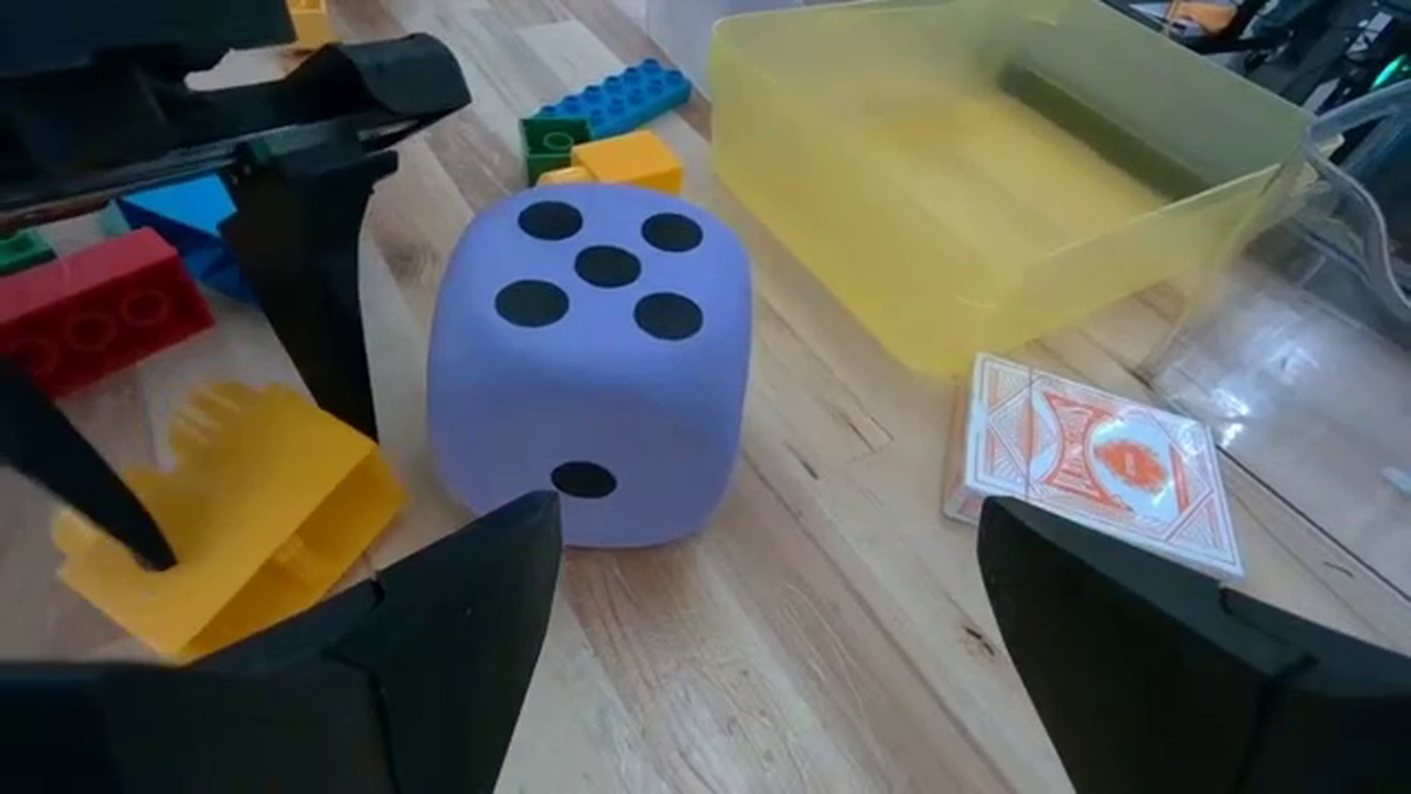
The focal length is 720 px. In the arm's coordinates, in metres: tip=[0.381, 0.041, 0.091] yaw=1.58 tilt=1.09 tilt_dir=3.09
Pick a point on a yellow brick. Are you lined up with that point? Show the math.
Yellow brick: at (629, 157)
Going straight down, the gripper lands at: (701, 735)
Offset right in the image ≈ -0.036 m
Offset up in the image ≈ 0.216 m
Image right, in the arm's axes = (cos(yaw), sin(yaw)) = (cos(1.58), sin(1.58)) = (-0.009, 1.000)
Image up, in the arm's axes = (-sin(yaw), cos(yaw)) = (-1.000, -0.009)
Move = offset right × image right + offset up × image up = -0.036 × (-0.009, 1.000) + 0.216 × (-1.000, -0.009) = (-0.216, -0.038) m
Target = tip + move = (0.381, 0.041) + (-0.216, -0.038) = (0.165, 0.003) m
Length of the move = √((-0.216)² + (-0.038)²) = 0.219 m
Lined up (within 0.02 m)? 0.219 ≥ 0.02, so no
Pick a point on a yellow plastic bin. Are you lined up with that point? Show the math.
Yellow plastic bin: at (997, 157)
Going straight down, the gripper lands at: (701, 735)
Offset right in the image ≈ 0.168 m
Offset up in the image ≈ 0.314 m
Image right, in the arm's axes = (cos(yaw), sin(yaw)) = (cos(1.58), sin(1.58)) = (-0.009, 1.000)
Image up, in the arm's axes = (-sin(yaw), cos(yaw)) = (-1.000, -0.009)
Move = offset right × image right + offset up × image up = 0.168 × (-0.009, 1.000) + 0.314 × (-1.000, -0.009) = (-0.316, 0.165) m
Target = tip + move = (0.381, 0.041) + (-0.316, 0.165) = (0.065, 0.206) m
Length of the move = √((-0.316)² + 0.165²) = 0.356 m
Lined up (within 0.02 m)? 0.356 ≥ 0.02, so no
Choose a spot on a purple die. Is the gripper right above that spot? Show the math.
Purple die: at (589, 329)
Going straight down, the gripper lands at: (701, 735)
Offset right in the image ≈ -0.035 m
Offset up in the image ≈ 0.064 m
Image right, in the arm's axes = (cos(yaw), sin(yaw)) = (cos(1.58), sin(1.58)) = (-0.009, 1.000)
Image up, in the arm's axes = (-sin(yaw), cos(yaw)) = (-1.000, -0.009)
Move = offset right × image right + offset up × image up = -0.035 × (-0.009, 1.000) + 0.064 × (-1.000, -0.009) = (-0.064, -0.036) m
Target = tip + move = (0.381, 0.041) + (-0.064, -0.036) = (0.317, 0.005) m
Length of the move = √((-0.064)² + (-0.036)²) = 0.073 m
Lined up (within 0.02 m)? 0.073 ≥ 0.02, so no
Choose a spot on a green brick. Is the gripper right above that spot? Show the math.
Green brick: at (36, 252)
Going straight down, the gripper lands at: (701, 735)
Offset right in the image ≈ -0.226 m
Offset up in the image ≈ 0.133 m
Image right, in the arm's axes = (cos(yaw), sin(yaw)) = (cos(1.58), sin(1.58)) = (-0.009, 1.000)
Image up, in the arm's axes = (-sin(yaw), cos(yaw)) = (-1.000, -0.009)
Move = offset right × image right + offset up × image up = -0.226 × (-0.009, 1.000) + 0.133 × (-1.000, -0.009) = (-0.131, -0.227) m
Target = tip + move = (0.381, 0.041) + (-0.131, -0.227) = (0.250, -0.186) m
Length of the move = √((-0.131)² + (-0.227)²) = 0.262 m
Lined up (within 0.02 m)? 0.262 ≥ 0.02, so no
